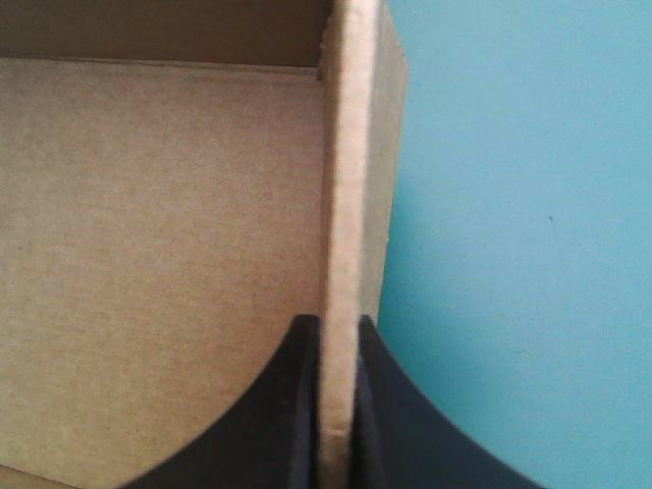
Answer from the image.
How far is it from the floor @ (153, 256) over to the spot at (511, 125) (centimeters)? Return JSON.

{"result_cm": 18.7}

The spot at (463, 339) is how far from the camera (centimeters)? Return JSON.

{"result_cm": 24.4}

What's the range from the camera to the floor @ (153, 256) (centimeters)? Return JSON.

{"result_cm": 18.0}

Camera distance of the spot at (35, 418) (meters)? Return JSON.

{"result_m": 0.185}

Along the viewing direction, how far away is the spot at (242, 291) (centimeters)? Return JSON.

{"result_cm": 18.0}

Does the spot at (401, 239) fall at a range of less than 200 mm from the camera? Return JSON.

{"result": false}

